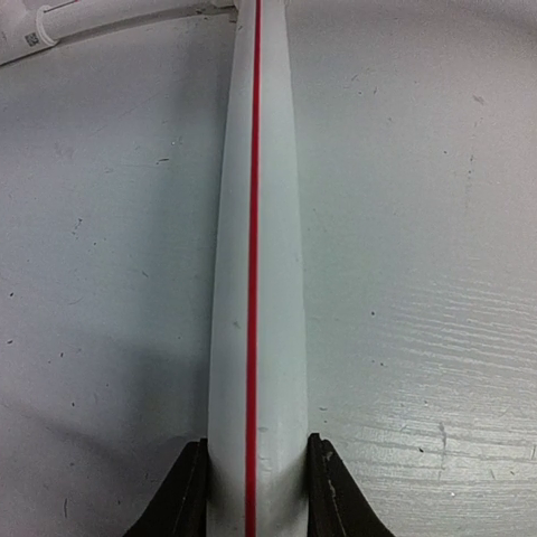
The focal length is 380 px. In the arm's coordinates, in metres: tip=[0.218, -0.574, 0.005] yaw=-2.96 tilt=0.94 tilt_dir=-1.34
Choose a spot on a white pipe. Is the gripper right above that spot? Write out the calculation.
White pipe: at (275, 430)
Spot straight below the gripper: (263, 454)
Error right in the image ≈ 0.003 m
Error up in the image ≈ 0.006 m
Image right, in the arm's axes = (cos(yaw), sin(yaw)) = (cos(-2.96), sin(-2.96)) = (-0.984, -0.181)
Image up, in the arm's axes = (-sin(yaw), cos(yaw)) = (0.181, -0.984)
Move = error right × image right + error up × image up = 0.003 × (-0.984, -0.181) + 0.006 × (0.181, -0.984) = (-0.002, -0.006) m
Goal = tip + move = (0.218, -0.574) + (-0.002, -0.006) = (0.216, -0.580) m
Length of the move = √((-0.002)² + (-0.006)²) = 0.006 m
Lined up (within 0.02 m)? 0.006 < 0.02, so yes
